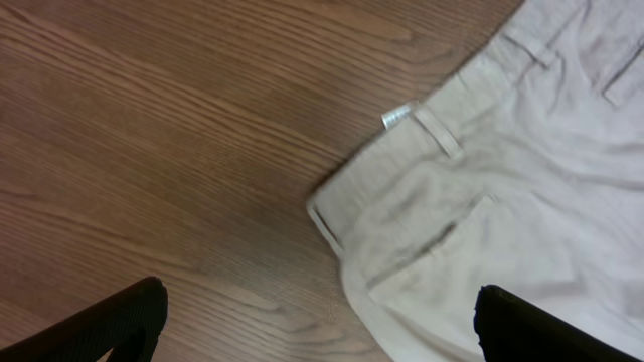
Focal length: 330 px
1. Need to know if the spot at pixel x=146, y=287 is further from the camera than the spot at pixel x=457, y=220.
no
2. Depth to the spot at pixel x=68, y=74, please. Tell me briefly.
31.3 centimeters or so.
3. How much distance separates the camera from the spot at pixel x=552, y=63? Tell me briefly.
28.4 centimeters or so.
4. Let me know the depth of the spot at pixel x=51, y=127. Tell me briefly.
31.8 centimeters or so.
